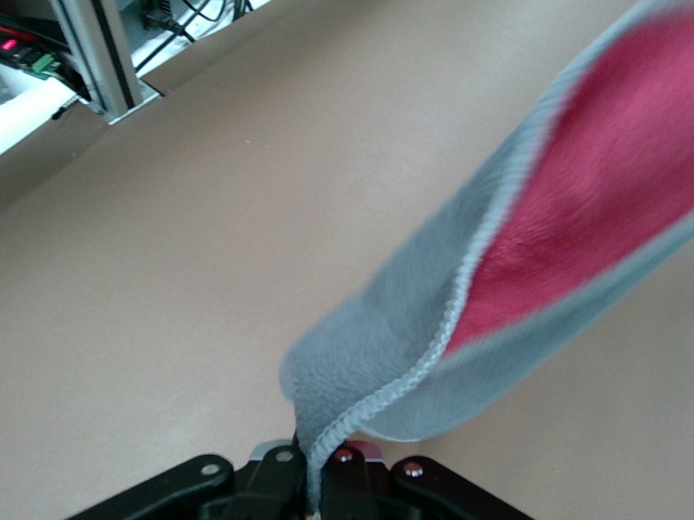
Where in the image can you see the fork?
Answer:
I can't see the fork here.
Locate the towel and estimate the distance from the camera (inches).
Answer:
(369,347), 7in
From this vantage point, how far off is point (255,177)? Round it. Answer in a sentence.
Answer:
Point (255,177) has a depth from the camera of 19in.
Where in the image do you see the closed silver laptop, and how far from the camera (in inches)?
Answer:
I can't answer that: there isn't a closed silver laptop in the photo.
